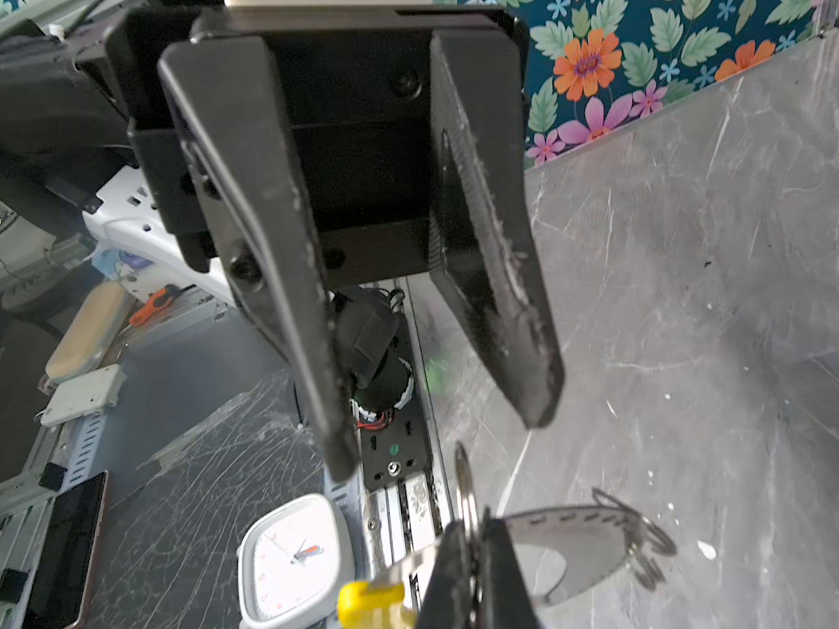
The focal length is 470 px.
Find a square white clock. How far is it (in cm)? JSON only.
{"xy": [292, 567], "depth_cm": 40.7}
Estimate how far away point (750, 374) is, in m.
0.423
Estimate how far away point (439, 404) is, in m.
0.506
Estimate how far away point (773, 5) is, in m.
0.699
